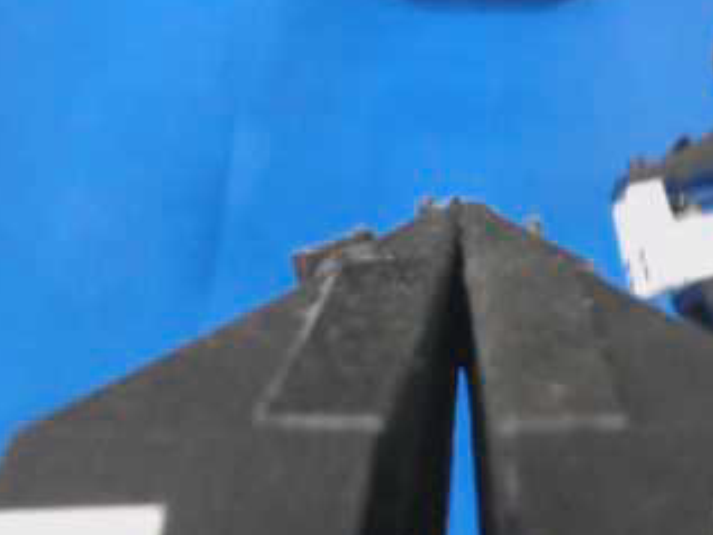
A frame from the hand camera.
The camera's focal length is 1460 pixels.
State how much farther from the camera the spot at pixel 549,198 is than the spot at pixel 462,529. ~0.138m
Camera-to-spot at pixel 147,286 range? ~0.579m
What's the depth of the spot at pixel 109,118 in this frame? ~0.673m
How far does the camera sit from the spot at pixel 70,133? ~0.665m
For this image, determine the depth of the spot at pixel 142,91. ~0.691m
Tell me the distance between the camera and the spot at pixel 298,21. ~0.734m
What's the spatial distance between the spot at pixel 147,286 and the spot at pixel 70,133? ~0.118m
